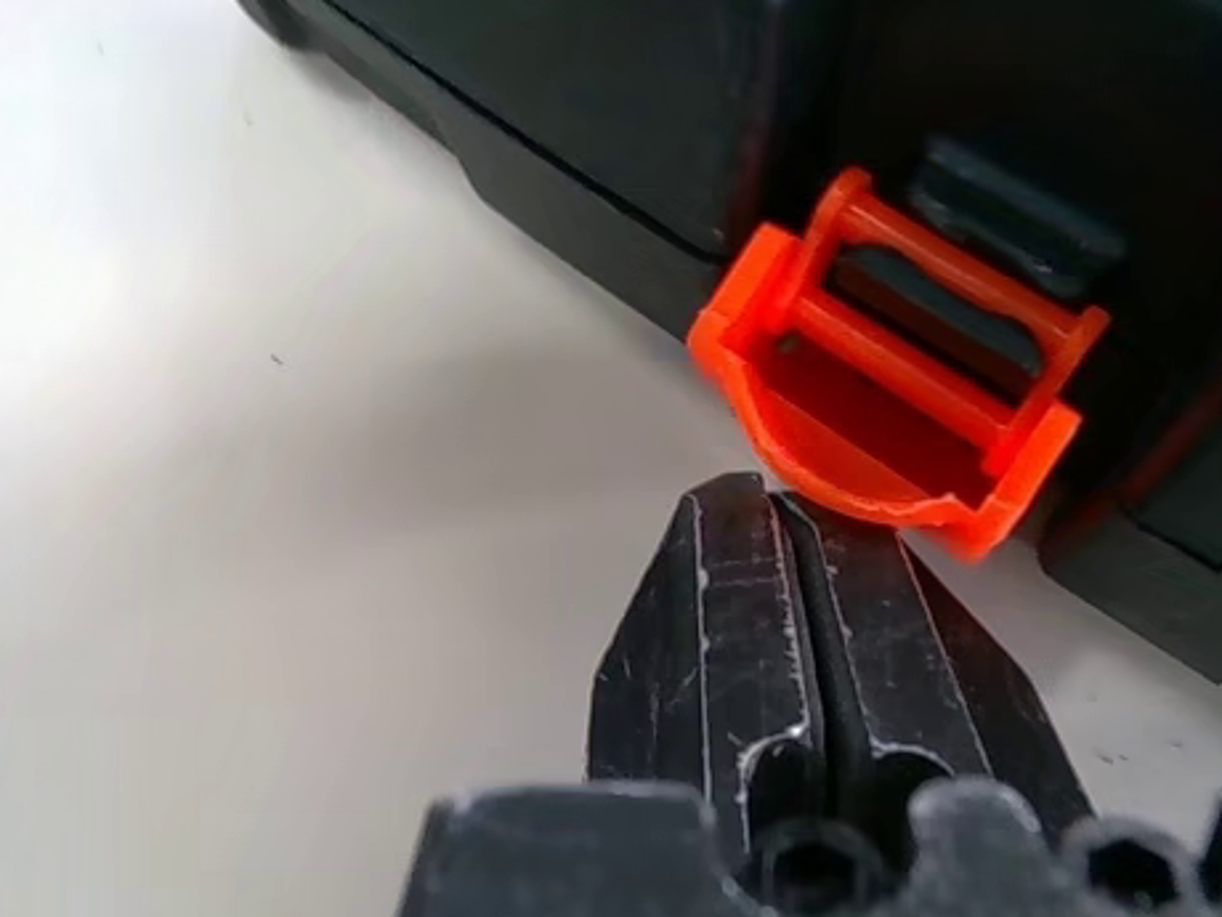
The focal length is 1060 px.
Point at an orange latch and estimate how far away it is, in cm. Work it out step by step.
Pixel: (989, 447)
Edge pixels: (730, 272), (1056, 463)
Span in pixels = sqrt((1056 - 730)^2 + (463 - 272)^2) = 378 px
Real span ≈ 2.8 cm
Distance from the camera = focal length * real span / span in pixels = 1060 * 2.8 / 378 = 7.9 cm
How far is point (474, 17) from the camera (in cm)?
8.7
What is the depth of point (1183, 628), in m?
0.09
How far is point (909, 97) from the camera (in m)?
0.08
